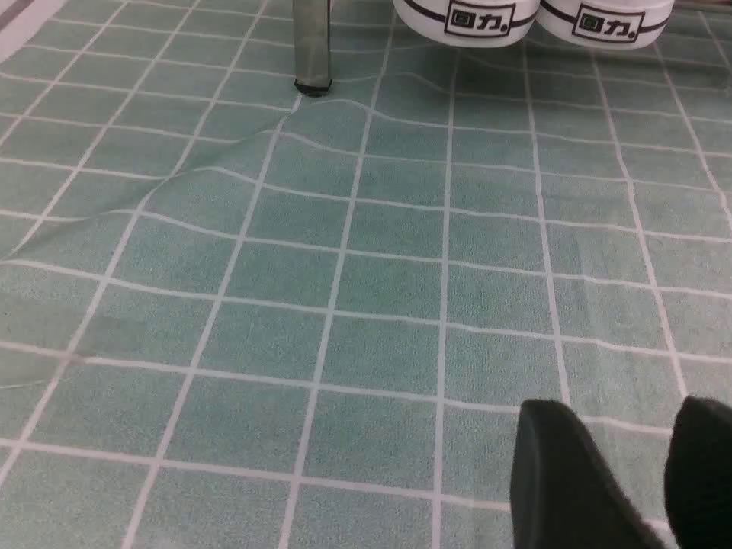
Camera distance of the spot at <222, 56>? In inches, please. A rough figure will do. 18 inches
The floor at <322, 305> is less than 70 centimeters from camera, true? yep
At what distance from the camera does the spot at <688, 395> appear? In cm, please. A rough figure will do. 27 centimeters
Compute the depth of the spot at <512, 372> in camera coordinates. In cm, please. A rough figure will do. 28 centimeters
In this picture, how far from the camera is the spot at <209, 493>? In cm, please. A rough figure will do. 23 centimeters
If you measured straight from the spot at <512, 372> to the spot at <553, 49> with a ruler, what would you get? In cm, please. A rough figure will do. 30 centimeters
